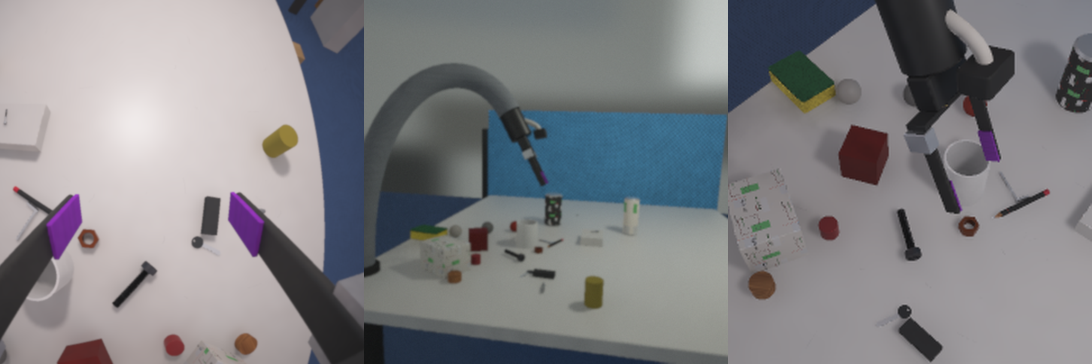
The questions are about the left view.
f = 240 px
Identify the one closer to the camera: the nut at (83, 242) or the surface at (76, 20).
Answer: It's the nut at (83, 242).
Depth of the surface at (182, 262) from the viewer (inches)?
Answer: Maybe 13.2 in.
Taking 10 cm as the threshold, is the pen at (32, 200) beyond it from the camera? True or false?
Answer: true
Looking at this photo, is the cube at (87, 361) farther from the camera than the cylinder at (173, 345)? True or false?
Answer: false
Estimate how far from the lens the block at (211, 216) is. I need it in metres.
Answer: The block at (211, 216) sits about 0.345 m away.
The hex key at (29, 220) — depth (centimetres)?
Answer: 29.2 cm, roughly.
